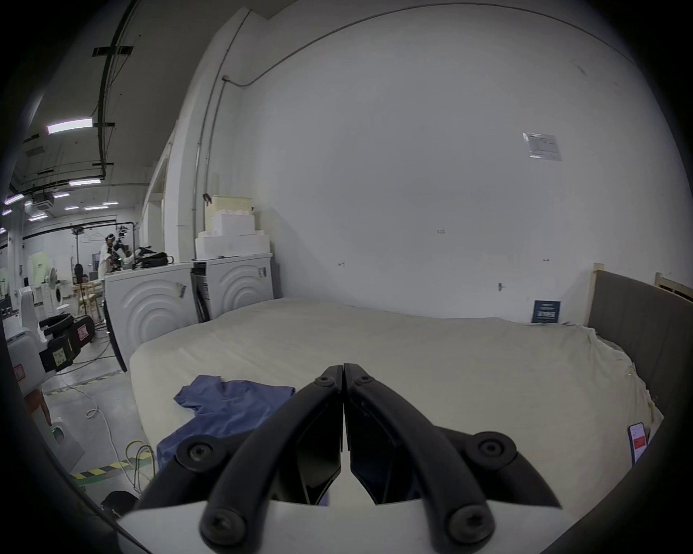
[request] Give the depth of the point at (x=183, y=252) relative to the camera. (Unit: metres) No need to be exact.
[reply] 1.59 metres.
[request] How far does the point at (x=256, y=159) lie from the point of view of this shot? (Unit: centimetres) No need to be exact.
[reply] 172 centimetres.
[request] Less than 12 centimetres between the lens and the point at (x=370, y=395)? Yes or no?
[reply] Yes.
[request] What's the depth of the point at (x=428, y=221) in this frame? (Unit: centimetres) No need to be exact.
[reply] 105 centimetres.
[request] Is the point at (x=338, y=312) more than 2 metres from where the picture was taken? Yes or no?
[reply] No.
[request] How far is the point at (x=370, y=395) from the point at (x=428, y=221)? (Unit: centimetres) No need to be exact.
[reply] 113 centimetres.
